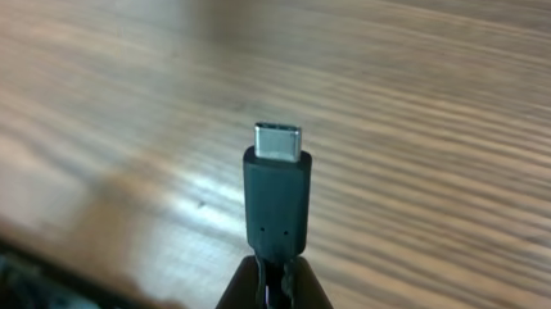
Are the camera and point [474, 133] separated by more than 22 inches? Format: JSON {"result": false}
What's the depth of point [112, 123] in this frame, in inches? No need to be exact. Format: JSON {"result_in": 13}
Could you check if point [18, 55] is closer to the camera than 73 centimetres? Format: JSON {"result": true}
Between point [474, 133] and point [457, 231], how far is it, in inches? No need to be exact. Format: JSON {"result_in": 2}
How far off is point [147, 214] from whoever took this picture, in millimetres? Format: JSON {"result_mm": 336}
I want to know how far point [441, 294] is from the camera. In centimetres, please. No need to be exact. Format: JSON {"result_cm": 26}
